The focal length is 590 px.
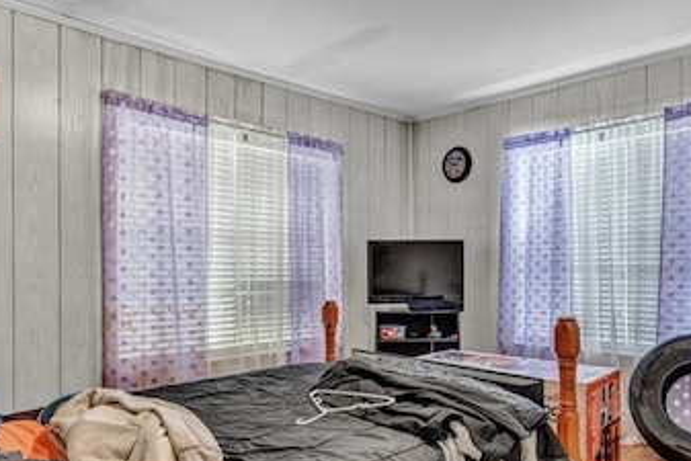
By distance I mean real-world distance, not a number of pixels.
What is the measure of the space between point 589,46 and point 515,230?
4.53 ft

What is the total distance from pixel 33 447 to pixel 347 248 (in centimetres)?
302

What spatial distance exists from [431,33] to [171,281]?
210cm

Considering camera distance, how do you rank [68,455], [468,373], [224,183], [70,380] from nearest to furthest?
[68,455] < [468,373] < [70,380] < [224,183]

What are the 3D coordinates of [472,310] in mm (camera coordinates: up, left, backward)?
(-653, -1041, -4682)

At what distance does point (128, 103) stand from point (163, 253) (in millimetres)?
863

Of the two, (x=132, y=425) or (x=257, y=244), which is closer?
(x=132, y=425)

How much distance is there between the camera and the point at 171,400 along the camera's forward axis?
2.39 meters

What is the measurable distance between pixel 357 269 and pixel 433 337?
86cm

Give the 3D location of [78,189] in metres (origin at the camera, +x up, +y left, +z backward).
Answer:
(0.21, 1.42, -3.37)

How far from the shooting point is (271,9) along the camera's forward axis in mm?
3201

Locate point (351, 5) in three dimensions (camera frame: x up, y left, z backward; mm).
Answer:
(1145, -48, -3138)

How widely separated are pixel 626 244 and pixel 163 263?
9.49 feet

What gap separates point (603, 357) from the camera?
378cm

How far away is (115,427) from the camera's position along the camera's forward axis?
1.45 metres

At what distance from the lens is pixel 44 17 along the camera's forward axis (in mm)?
3282

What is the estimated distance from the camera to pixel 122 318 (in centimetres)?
340

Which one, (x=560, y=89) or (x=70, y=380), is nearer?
(x=70, y=380)

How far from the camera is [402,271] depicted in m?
4.45

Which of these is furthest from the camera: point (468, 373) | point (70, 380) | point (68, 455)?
point (70, 380)

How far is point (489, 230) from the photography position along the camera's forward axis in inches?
182

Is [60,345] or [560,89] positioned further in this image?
[560,89]

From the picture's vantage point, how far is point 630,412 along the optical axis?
3.37 m
